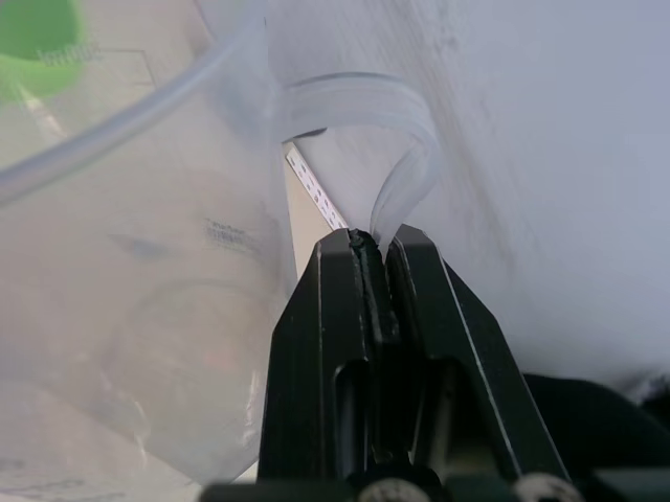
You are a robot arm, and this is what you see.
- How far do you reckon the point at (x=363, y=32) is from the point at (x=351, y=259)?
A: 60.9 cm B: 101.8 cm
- A
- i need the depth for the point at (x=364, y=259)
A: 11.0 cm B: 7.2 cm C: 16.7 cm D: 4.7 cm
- B
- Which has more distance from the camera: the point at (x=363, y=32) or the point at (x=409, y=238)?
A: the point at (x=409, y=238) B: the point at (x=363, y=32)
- B
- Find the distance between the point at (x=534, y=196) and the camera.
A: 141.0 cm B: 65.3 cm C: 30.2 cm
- B
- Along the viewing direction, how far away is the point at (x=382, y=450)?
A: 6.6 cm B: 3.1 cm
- A
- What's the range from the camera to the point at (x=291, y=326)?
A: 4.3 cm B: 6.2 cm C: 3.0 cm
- B
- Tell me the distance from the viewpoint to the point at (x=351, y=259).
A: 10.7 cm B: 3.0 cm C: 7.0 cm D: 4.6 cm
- C
